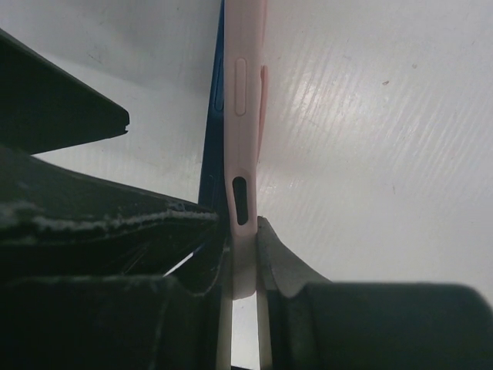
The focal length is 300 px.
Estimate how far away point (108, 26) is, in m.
0.169
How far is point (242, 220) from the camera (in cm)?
12.1
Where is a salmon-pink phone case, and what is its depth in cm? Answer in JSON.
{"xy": [245, 73], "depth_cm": 11.1}
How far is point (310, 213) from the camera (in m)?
0.218
